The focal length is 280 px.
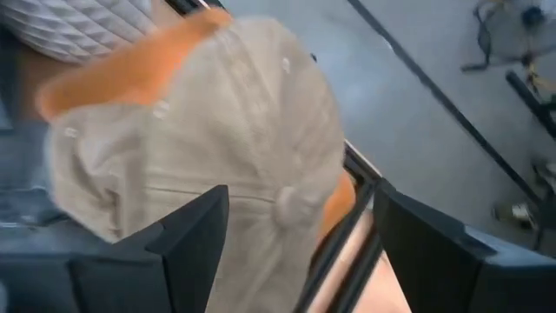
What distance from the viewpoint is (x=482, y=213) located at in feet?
5.769

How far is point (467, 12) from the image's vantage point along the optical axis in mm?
2071

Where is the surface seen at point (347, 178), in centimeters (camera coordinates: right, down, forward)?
(8.3, 2.9, 33.5)

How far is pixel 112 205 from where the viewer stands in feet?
0.680

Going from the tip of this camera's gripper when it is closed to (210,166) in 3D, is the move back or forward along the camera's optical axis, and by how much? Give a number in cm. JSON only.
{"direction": "forward", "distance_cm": 2.8}

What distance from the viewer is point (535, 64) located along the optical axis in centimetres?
224.6

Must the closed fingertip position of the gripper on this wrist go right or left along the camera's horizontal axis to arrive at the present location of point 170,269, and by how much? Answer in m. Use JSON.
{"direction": "left", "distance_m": 0.033}

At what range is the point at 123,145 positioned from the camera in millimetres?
192

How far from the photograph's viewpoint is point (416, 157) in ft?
5.328

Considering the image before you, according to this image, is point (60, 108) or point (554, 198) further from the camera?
point (554, 198)

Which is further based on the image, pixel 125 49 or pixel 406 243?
pixel 125 49

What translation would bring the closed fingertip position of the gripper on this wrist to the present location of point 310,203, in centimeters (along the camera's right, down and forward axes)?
(0.7, 0.7, 3.8)

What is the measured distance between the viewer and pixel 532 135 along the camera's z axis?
2.116 m

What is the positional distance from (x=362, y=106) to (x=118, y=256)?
1.590m

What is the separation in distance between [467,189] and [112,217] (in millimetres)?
2027

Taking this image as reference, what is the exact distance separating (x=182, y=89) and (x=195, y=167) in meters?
0.041

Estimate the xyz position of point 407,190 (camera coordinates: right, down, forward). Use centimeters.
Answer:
(72.1, 20.2, 155.1)

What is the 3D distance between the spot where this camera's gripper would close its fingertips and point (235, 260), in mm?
53

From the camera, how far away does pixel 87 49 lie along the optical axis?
0.249m

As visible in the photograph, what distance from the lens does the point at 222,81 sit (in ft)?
0.455

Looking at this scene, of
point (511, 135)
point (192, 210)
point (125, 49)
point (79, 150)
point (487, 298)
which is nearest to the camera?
point (487, 298)

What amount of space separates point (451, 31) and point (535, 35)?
0.460m

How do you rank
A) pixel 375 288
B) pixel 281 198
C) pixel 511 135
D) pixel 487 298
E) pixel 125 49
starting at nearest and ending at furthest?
pixel 487 298
pixel 281 198
pixel 125 49
pixel 375 288
pixel 511 135

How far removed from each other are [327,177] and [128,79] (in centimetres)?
21.8

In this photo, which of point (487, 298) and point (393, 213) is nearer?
point (487, 298)

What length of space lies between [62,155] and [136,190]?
3.44 inches

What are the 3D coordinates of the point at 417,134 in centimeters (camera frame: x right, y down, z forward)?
(83.0, -11.8, 166.2)
